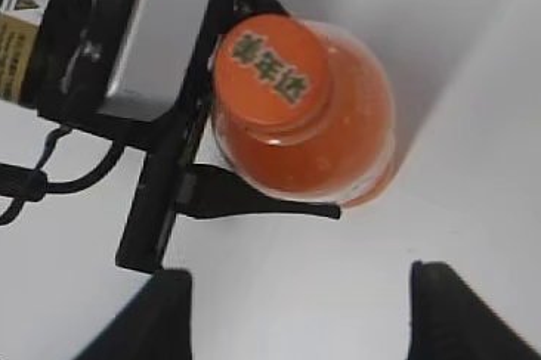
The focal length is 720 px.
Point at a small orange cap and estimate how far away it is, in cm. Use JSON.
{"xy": [272, 73], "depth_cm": 18.0}
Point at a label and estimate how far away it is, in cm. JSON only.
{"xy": [24, 6], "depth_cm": 27.9}
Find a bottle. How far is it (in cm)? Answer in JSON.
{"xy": [302, 117], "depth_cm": 18.1}
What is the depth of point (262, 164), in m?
0.219
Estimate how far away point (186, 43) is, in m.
0.236
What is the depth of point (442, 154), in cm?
40.9
